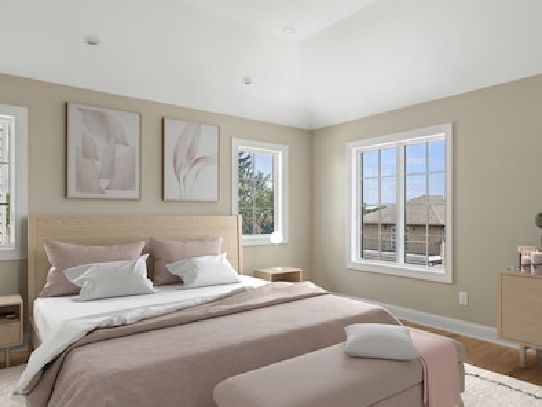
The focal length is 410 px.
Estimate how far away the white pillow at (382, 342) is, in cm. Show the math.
Edge pixels: (344, 349), (420, 354)
Real size ≈ 38.7 cm
Size in the image = √((420 - 344)² + (354 - 349)²) = 76 px
Depth = focal length × real size / size in the image = 410 × 38.7 / 76 = 208.8 cm
